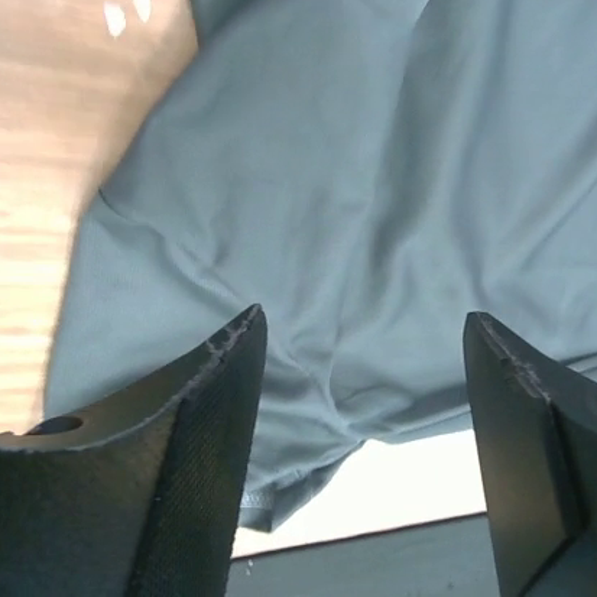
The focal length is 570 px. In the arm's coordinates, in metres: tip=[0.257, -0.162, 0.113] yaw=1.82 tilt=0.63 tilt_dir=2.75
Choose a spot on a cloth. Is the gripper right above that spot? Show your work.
Cloth: pixel (555, 119)
Going straight down, the gripper lands at: (273, 211)
Gap right in the image ≈ 0.140 m
Gap up in the image ≈ 0.030 m
Image right, in the arm's axes = (cos(yaw), sin(yaw)) = (cos(1.82), sin(1.82)) = (-0.247, 0.969)
Image up, in the arm's axes = (-sin(yaw), cos(yaw)) = (-0.969, -0.247)
Move = gap right * image right + gap up * image up = 0.140 * (-0.247, 0.969) + 0.030 * (-0.969, -0.247) = (-0.064, 0.128) m
Goal = tip + move = (0.257, -0.162) + (-0.064, 0.128) = (0.193, -0.034) m
Length of the move = sqrt((-0.064)^2 + 0.128^2) = 0.143 m
Lined up (within 0.02 m)? 0.143 >= 0.02, so no
